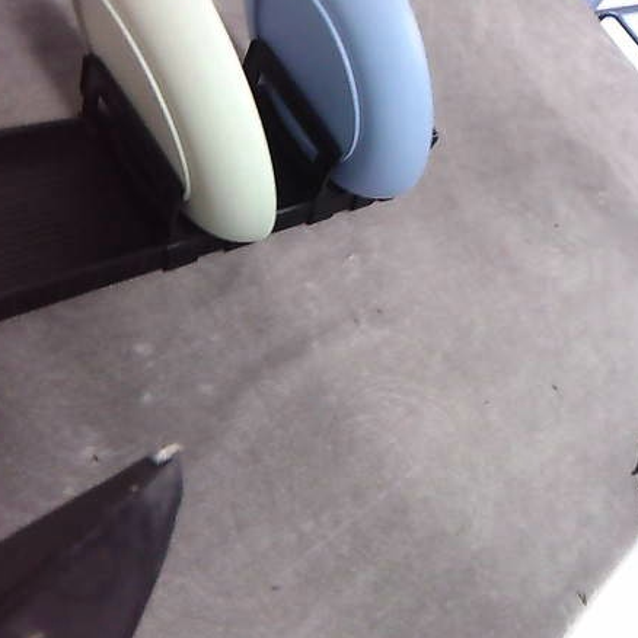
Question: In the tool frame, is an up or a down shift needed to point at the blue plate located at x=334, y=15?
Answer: up

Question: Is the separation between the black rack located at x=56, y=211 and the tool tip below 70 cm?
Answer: yes

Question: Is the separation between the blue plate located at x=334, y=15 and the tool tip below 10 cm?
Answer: no

